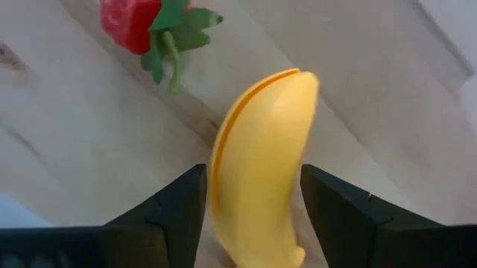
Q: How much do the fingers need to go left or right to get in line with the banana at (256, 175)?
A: 0.3 centimetres to the left.
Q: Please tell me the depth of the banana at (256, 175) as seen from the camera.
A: 9.3 centimetres.
